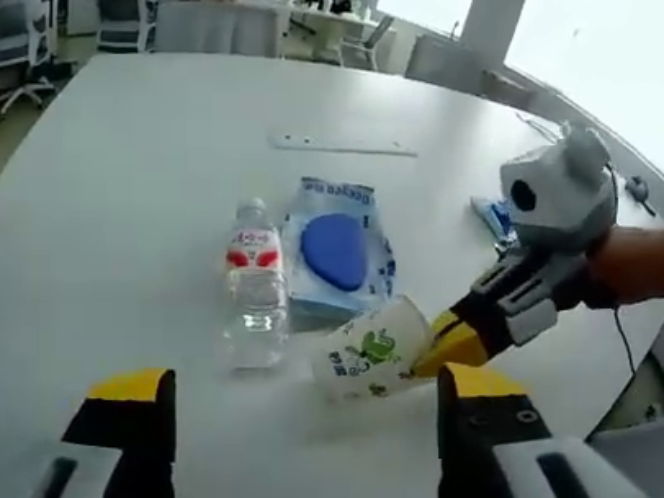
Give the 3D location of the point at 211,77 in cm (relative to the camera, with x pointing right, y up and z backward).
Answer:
(-28.9, 41.5, -72.4)

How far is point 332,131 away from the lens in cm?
63.2

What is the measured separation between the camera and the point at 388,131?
70.7cm

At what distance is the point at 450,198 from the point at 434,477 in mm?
446

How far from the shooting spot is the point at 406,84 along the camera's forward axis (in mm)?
1114

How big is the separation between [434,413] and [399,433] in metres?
0.040

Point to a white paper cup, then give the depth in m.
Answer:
(367,355), 0.216 m

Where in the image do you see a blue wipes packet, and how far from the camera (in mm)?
(337, 253), 373 mm

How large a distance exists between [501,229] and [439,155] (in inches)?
10.03

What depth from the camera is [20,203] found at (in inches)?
11.66

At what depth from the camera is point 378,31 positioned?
8.396 feet

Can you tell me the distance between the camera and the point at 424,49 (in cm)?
200.1

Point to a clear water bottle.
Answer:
(257,286)

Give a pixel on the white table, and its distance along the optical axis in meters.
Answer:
(151,142), 0.459 meters

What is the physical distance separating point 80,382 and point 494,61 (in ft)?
10.693

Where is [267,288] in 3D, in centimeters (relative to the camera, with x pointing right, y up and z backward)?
(-5.1, -3.1, -26.7)

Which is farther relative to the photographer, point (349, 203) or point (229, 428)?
point (349, 203)

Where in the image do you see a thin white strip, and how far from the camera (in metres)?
(344,142), 0.607 metres

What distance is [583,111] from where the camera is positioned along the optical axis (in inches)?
72.94

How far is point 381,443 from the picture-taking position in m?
0.244

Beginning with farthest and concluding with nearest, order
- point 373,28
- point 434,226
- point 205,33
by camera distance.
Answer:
point 373,28 > point 205,33 > point 434,226

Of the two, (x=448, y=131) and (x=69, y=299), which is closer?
(x=69, y=299)
